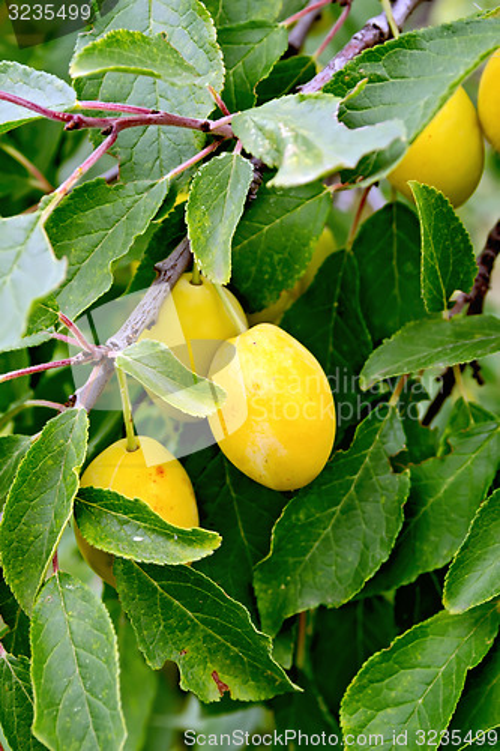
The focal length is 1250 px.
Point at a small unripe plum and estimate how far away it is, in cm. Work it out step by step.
Pixel: (274, 407)
Edge pixels: (253, 328), (293, 488)
Span in the image = sqrt((293 - 253)^2 + (488 - 328)^2) = 165 px
True span: about 3.9 cm
Distance = focal length * true span / span in the image = 1250 * 3.9 / 165 = 29.5 cm
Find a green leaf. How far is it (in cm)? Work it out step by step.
Pixel: (335, 527)
Edge pixels: (268, 631), (400, 422)
Span in the image = sqrt((400 - 268)^2 + (631 - 422)^2) = 247 px
True span: about 6.3 cm
Distance = focal length * true span / span in the image = 1250 * 6.3 / 247 = 31.9 cm
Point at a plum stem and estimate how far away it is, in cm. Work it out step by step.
Pixel: (126, 412)
Edge pixels: (117, 367), (132, 449)
Span in the image = sqrt((132 - 117)^2 + (449 - 367)^2) = 83 px
True span: about 2.1 cm
Distance = focal length * true span / span in the image = 1250 * 2.1 / 83 = 31.6 cm
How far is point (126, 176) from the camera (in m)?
0.30
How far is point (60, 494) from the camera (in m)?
0.28
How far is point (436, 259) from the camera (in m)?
0.32
